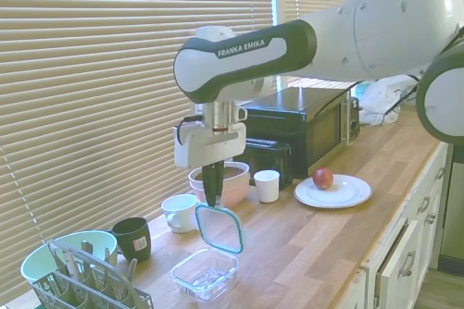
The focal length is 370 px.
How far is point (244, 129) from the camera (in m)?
0.81
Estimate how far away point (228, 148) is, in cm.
77.7
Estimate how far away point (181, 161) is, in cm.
67.6
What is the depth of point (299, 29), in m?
0.47
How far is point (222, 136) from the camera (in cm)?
75.6
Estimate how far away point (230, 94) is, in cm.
60.2
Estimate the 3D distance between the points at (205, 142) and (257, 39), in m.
0.27
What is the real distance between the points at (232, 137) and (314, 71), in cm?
33.2
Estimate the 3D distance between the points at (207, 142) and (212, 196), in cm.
12.7
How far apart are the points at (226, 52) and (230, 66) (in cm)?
1.9
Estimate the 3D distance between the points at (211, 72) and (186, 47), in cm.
6.1
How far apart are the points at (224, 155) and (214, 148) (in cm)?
4.1
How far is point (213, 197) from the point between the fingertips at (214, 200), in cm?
1.6
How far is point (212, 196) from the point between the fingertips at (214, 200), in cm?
1.7
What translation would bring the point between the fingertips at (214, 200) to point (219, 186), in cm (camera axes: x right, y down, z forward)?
1.4, -3.0, -0.9
